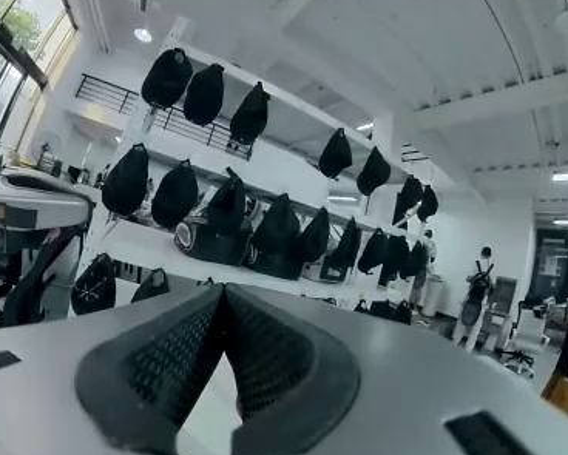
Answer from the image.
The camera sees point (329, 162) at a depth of 115 cm.
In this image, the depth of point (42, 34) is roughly 217 cm.
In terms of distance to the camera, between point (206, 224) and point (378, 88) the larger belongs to point (378, 88).
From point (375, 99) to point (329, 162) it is 156 cm.
